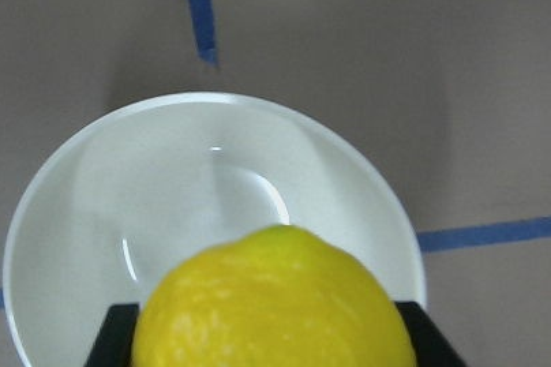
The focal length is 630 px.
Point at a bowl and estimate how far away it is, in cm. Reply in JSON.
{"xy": [175, 173], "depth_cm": 28.8}
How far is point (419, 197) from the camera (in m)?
0.285
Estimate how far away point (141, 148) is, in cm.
27.5
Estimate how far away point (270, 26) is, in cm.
27.7
